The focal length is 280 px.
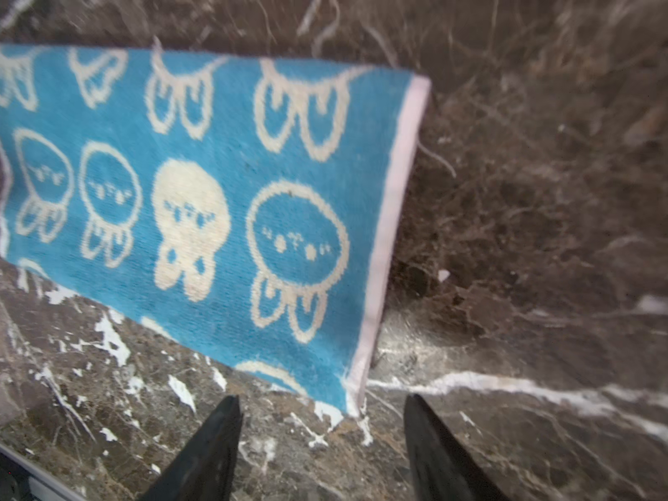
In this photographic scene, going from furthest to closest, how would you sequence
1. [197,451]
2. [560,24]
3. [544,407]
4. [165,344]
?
[165,344] → [544,407] → [560,24] → [197,451]

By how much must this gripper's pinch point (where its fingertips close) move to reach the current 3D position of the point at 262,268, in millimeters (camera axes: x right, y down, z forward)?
(-29, -43, 37)

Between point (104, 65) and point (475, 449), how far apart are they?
9.45 inches

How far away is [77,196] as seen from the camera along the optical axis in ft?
0.529

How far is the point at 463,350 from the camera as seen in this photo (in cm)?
12.3

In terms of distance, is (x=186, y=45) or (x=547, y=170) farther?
(x=186, y=45)

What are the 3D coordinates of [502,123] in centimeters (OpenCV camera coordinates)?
(6.1, -4.3, 10.4)

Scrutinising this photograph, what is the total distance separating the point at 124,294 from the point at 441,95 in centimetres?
18.7

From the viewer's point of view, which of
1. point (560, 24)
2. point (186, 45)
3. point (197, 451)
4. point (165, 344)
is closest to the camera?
point (197, 451)

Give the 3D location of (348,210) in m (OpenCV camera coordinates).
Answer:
(0.006, -0.015, 0.112)

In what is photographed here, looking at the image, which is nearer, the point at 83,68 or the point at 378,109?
the point at 378,109

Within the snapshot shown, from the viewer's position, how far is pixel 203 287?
5.62 inches

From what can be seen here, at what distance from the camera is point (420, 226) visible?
12.0 centimetres

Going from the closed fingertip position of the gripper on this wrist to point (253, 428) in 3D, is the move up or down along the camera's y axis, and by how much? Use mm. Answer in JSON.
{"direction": "down", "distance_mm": 53}

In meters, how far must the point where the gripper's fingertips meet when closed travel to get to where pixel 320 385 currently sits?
0.039

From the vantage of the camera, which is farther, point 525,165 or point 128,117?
point 128,117

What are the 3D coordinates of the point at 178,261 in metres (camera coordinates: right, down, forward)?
(-0.083, 0.006, 0.145)

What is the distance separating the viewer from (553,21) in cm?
9.5

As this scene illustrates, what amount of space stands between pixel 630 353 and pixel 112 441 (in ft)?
1.117

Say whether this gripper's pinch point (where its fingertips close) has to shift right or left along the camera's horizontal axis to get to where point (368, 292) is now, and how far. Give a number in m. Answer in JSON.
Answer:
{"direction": "right", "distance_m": 0.020}

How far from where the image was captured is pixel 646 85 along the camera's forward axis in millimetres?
92

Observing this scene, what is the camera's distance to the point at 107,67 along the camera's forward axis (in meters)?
0.128

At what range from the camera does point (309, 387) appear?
0.438ft

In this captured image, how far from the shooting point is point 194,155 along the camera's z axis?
0.127 m

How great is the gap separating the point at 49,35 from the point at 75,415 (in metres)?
0.282

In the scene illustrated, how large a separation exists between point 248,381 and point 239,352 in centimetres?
3.7

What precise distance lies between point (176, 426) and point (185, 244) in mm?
138
